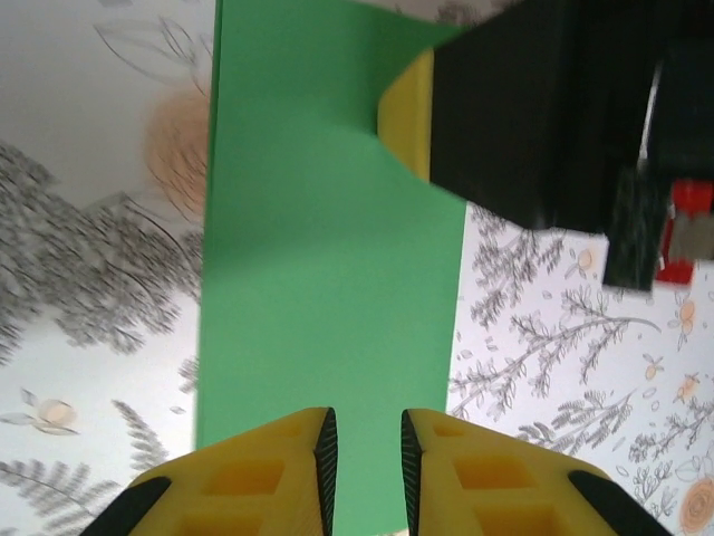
From the viewpoint of this photo, the spot at pixel (x=572, y=216) is 111 mm away.
The picture puts the paper at pixel (x=324, y=257) at a depth of 155 mm.
In camera coordinates, the spot at pixel (x=669, y=273) has a depth of 84 mm.
Behind the spot at pixel (x=238, y=499), at a greater camera distance, sits the spot at pixel (x=93, y=181), by 65 mm.
The spot at pixel (x=193, y=440) has a depth from the camera of 146 mm.
The distance from the camera to the spot at pixel (x=341, y=503) comes out to 172 mm.
The direct distance between the paper at pixel (x=324, y=257) and the spot at pixel (x=93, y=181) works out to 74 mm.
From the lens, the spot at pixel (x=628, y=303) is about 227 mm away.
